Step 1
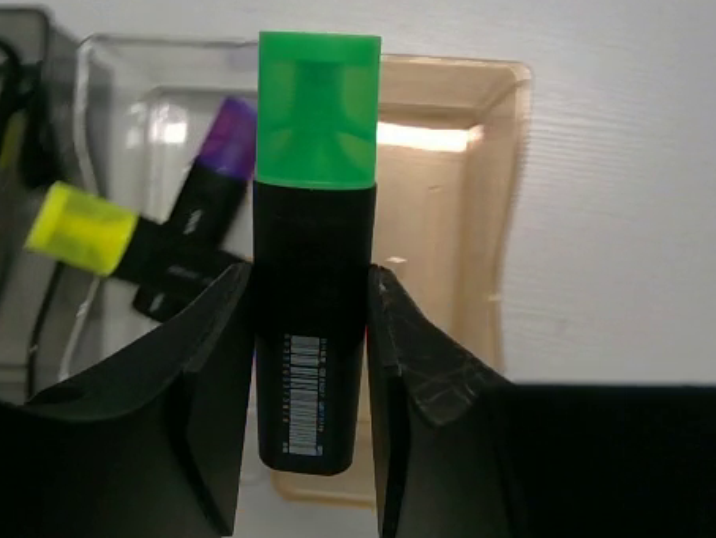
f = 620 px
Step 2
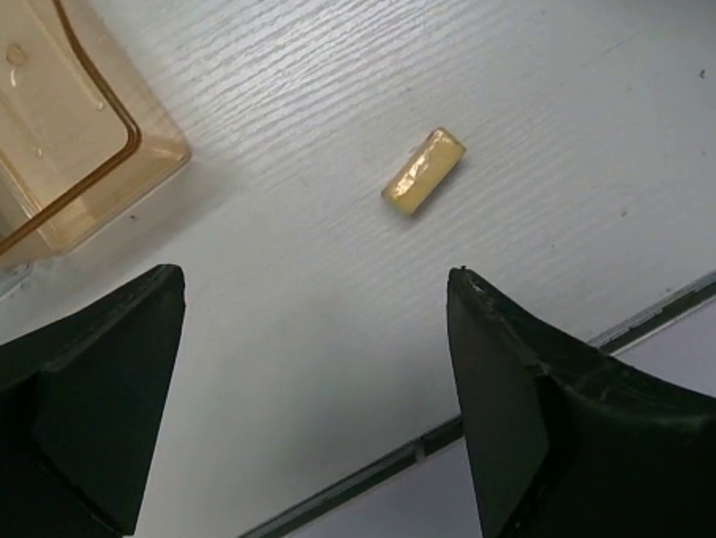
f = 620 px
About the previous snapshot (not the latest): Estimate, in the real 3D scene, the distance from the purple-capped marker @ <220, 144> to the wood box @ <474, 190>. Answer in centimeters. About 11.5 centimetres
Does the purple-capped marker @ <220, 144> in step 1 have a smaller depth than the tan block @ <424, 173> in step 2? No
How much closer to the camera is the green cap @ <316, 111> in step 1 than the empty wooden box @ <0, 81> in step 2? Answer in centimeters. 12.9 centimetres
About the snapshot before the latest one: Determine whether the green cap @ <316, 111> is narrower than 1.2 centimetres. No
